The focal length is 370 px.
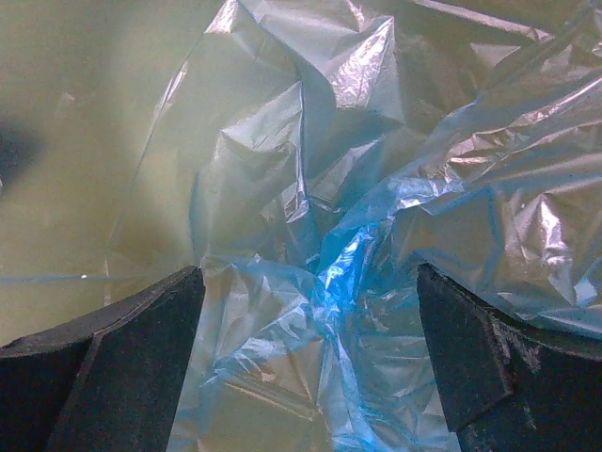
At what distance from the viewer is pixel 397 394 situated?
0.14 m

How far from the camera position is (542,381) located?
6.7 centimetres

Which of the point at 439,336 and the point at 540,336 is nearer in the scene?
the point at 540,336

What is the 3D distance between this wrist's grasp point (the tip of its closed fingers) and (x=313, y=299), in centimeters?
1.1

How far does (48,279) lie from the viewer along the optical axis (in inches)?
6.48

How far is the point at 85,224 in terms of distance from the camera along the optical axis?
0.547ft

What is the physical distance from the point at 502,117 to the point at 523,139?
0.01 m

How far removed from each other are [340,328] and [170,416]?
0.07m

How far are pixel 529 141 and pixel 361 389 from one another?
4.55 inches

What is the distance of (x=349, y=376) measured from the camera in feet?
0.47

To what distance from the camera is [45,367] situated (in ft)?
0.20

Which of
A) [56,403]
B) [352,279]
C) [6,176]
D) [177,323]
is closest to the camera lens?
[56,403]

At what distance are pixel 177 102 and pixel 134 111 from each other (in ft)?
0.07

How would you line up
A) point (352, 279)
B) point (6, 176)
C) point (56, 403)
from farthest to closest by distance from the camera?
point (6, 176) > point (352, 279) > point (56, 403)

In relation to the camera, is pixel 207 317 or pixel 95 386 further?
pixel 207 317

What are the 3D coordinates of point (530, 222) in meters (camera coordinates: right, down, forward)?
(0.084, -0.001, 0.136)

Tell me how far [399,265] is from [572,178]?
72 millimetres

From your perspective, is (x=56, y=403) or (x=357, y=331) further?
(x=357, y=331)

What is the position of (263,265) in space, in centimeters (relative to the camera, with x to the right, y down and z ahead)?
(-1.8, 1.6, 15.8)

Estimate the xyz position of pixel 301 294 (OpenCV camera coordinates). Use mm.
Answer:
(-2, 28, 152)

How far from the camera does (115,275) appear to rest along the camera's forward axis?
165 mm

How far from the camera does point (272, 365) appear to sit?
152mm

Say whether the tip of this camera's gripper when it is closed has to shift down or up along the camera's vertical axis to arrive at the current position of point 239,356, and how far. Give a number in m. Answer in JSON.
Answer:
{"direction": "down", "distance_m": 0.035}

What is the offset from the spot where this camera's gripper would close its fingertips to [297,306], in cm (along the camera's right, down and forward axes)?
(-0.4, 1.4, 0.2)

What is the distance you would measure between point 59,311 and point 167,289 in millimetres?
86

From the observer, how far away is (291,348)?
0.15 meters

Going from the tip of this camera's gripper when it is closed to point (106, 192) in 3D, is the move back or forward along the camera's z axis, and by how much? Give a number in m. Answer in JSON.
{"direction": "forward", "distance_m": 0.019}
